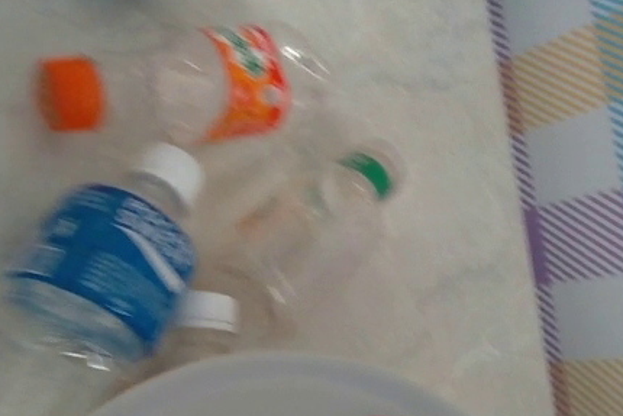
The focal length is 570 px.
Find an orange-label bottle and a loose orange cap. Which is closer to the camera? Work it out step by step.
Orange-label bottle: at (236, 80), depth: about 26.3 cm
Loose orange cap: at (68, 92), depth: about 22.7 cm
Depths: 22.7 < 26.3
Closer to the camera: loose orange cap
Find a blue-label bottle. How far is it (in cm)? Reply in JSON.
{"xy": [103, 277], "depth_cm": 20.1}
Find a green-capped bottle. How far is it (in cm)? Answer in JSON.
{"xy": [328, 219], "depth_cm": 36.7}
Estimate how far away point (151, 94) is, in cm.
24.8
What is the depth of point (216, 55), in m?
0.256
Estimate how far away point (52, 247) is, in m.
0.206
